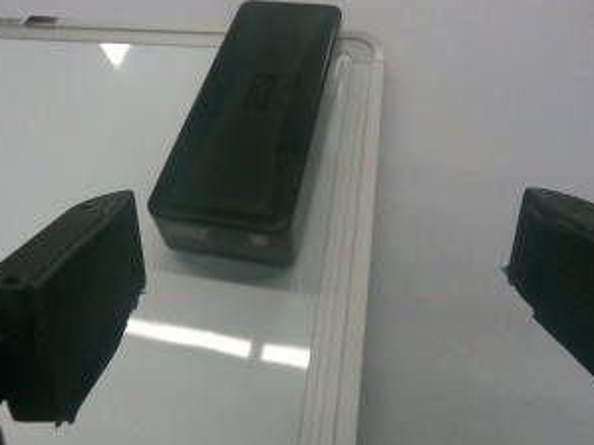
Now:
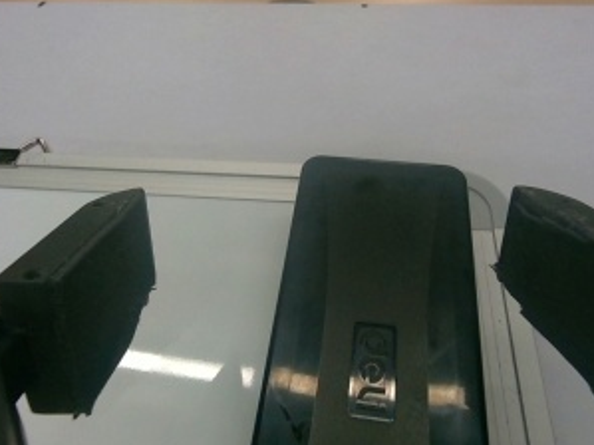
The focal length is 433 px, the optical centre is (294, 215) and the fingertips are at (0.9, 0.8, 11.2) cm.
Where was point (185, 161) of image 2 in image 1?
[172, 25]
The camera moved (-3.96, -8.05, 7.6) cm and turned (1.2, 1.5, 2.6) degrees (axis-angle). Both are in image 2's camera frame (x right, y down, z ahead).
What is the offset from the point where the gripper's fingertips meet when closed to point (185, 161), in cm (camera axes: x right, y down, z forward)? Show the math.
In image 1: (172, 25)
Lens distortion: small
Corrected for the turn = (172, 25) rotated by (-1.2, -1.5, -2.6) degrees = (152, 40)
Disparity in y = 40 − 161 = -121 px
Pixels from centre = 40 − 215 = -175 px
Depth = (focal length × move down − pixels from centre × move ahead) / disparity = (433 × (-8.05) − (-175) × 7.6) / (-121) = (-3485.65 − (-1330)) / (-121) = -2155.65 / (-121) = 17.8 cm
Right of the camera = (x − centre x) × depth / focal length = (185 − 294) × 17.8 / 433 = -4.5 cm
Down from the camera = (y − centre y) × depth / focal length = (161 − 215) × 17.8 / 433 = -2.2 cm
Offset = (right, down, depth) − fingertips = (-4.5, -2.2, 17.8) − (0.9, 0.8, 11.2) = (-5.4, -3.0, 6.6) cm
Between the fingers? no
